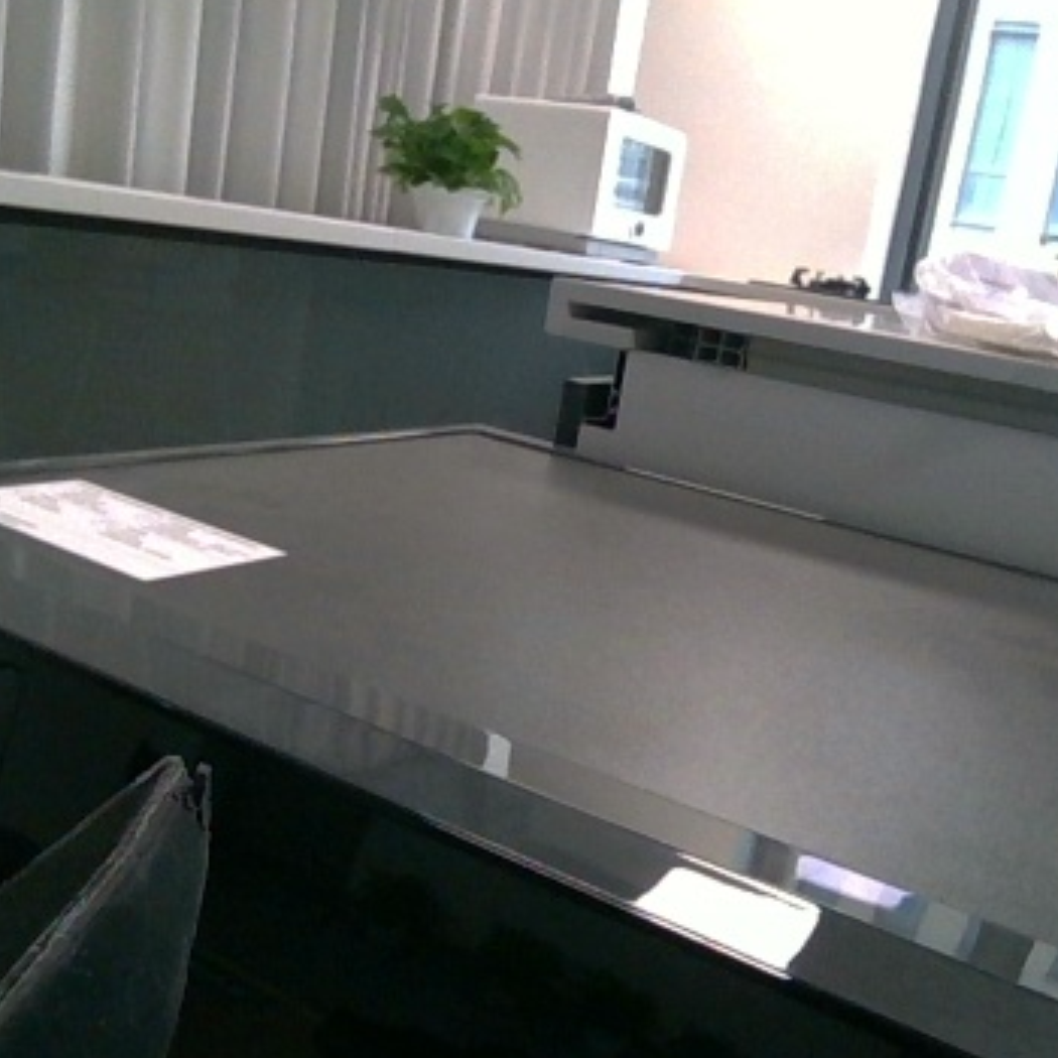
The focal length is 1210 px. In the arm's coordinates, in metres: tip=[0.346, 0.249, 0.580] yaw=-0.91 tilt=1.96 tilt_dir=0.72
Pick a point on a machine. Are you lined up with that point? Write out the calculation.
Machine: pixel (811, 648)
Going straight down, the gripper lands: below the picture
Offset right in the picture ≈ 0.104 m
Offset up in the picture ≈ 0.388 m
Picture right, in the arm's axes = (cos(yaw), sin(yaw)) = (cos(-0.91), sin(-0.91)) = (0.614, -0.790)
Picture up, in the arm's axes = (-sin(yaw), cos(yaw)) = (0.790, 0.614)
Move = offset right · picture right + offset up · picture up = 0.104 · (0.614, -0.790) + 0.388 · (0.790, 0.614) = (0.370, 0.156) m
Target = tip + move = (0.346, 0.249) + (0.370, 0.156) = (0.716, 0.405) m
Distance to move = √(0.370² + 0.156²) = 0.402 m
Lined up (within 0.02 m)? 0.402 ≥ 0.02, so no
